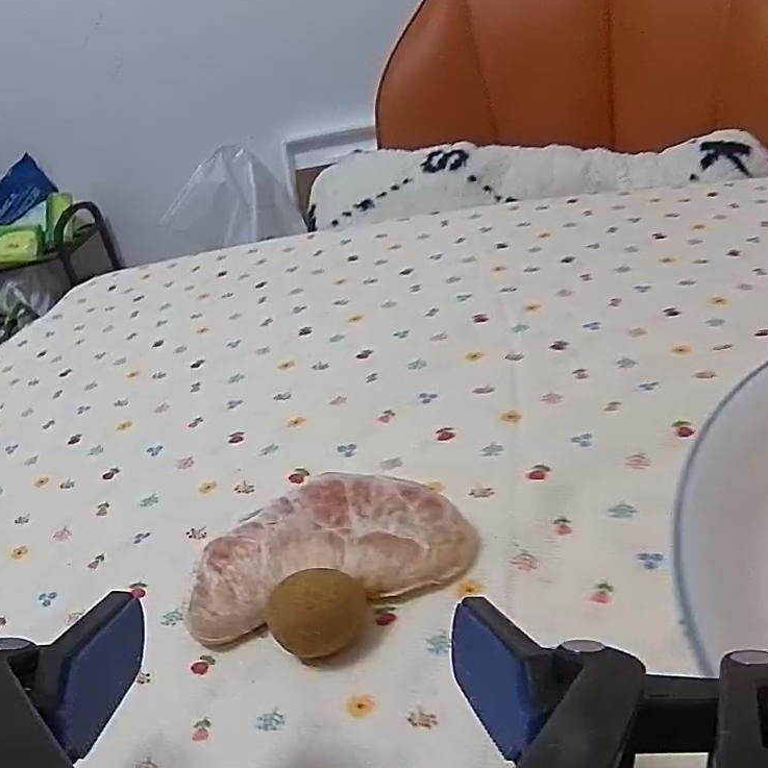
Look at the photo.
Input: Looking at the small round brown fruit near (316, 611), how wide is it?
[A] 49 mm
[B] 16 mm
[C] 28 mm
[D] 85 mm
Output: C
